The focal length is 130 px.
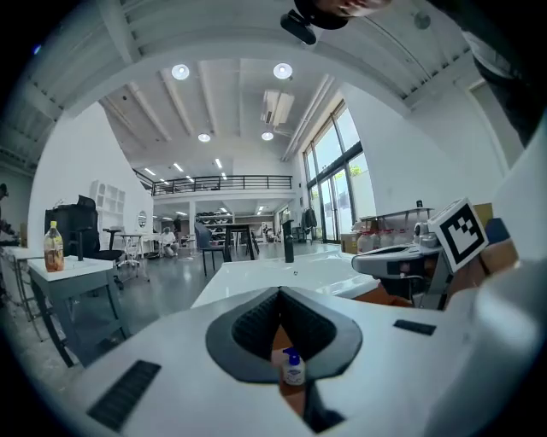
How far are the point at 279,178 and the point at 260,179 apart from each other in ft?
3.37

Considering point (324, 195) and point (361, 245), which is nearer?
point (361, 245)

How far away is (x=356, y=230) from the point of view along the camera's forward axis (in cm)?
238.6

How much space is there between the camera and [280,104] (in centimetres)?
364.7

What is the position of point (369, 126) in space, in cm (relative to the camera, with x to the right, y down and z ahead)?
(202.9, -207.6, 204.7)

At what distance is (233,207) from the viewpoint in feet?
21.70

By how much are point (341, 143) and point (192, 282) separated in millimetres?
4813

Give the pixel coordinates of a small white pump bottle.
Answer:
(293,369)

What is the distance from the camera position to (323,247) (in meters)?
3.75

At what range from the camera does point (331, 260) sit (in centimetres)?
53.2

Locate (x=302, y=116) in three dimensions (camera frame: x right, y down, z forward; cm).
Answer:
(96.9, -392.2, 394.1)

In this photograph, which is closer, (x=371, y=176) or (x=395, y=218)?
(x=395, y=218)

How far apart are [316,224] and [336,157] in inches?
99.92

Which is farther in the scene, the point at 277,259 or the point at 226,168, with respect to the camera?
the point at 226,168

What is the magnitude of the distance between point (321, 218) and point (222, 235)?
453.3 cm

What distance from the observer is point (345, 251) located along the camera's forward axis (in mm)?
2351

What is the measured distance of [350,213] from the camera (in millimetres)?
3391

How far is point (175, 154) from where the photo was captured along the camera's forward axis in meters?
5.84
